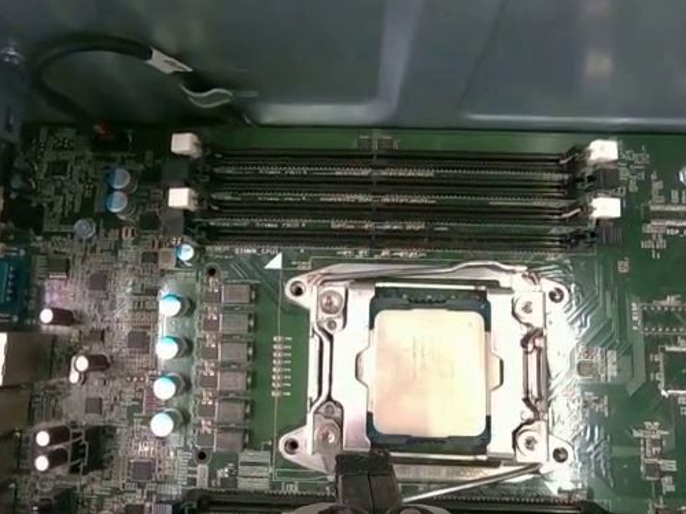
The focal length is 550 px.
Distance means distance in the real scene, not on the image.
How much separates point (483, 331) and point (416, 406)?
35 mm

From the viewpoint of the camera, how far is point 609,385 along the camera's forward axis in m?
0.19

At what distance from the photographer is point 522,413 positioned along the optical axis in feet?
0.61

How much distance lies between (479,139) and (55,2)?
144 mm

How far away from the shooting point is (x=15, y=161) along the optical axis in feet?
0.66

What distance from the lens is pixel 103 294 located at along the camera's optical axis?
0.654 ft

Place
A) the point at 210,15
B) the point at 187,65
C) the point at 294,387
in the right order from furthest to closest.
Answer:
the point at 294,387 > the point at 187,65 > the point at 210,15

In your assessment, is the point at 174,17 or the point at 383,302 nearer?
the point at 174,17

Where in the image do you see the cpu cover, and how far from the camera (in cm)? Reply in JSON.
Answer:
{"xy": [535, 366], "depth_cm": 19.0}

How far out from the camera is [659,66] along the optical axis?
16.5 centimetres

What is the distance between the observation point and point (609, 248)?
20.2 centimetres

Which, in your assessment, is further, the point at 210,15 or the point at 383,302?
the point at 383,302

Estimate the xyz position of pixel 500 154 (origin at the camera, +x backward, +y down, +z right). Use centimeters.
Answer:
(-20.4, -3.8, 5.8)

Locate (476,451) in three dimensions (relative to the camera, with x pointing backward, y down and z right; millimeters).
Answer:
(-186, 67, 46)

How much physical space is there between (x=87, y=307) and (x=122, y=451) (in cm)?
5.4

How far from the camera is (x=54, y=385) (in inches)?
7.63

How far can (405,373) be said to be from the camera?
0.615 ft

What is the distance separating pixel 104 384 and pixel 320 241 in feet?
0.31
